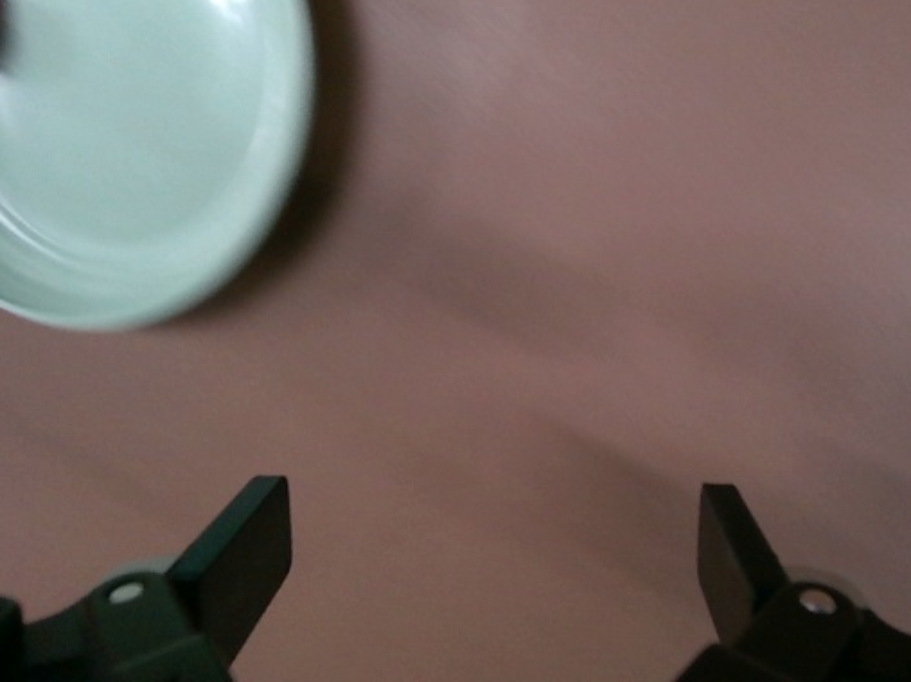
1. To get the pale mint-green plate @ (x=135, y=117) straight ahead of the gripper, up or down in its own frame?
up
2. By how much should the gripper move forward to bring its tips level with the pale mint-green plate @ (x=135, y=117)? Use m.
0.116 m
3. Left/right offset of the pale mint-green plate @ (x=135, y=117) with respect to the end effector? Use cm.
14.8 cm left
